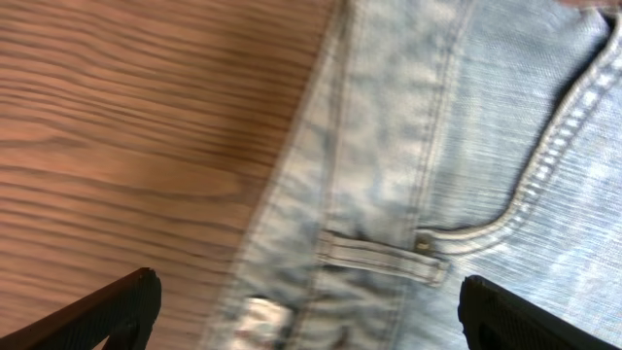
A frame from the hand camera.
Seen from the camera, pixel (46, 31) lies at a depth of 5.3 inches.
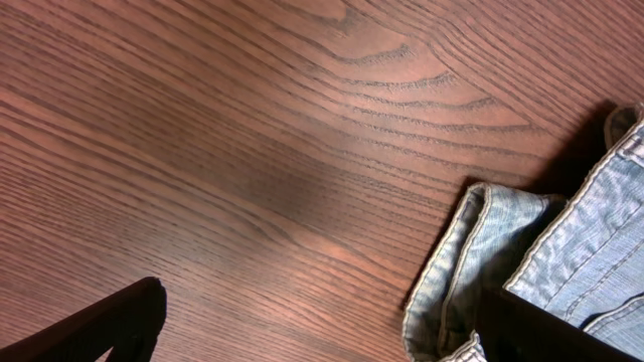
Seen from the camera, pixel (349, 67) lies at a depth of 7.2 inches.
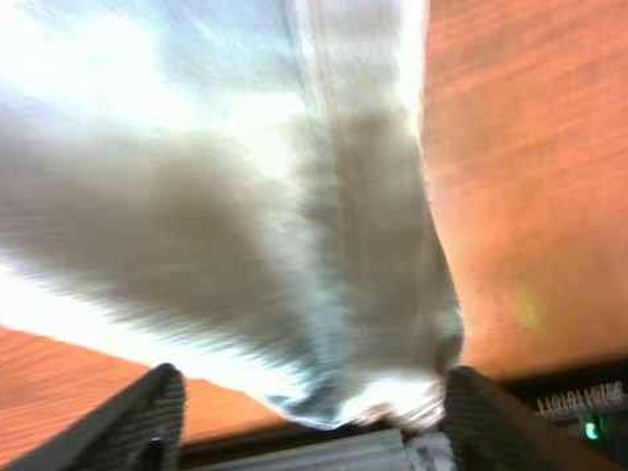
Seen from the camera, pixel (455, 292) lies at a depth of 8.0 inches.
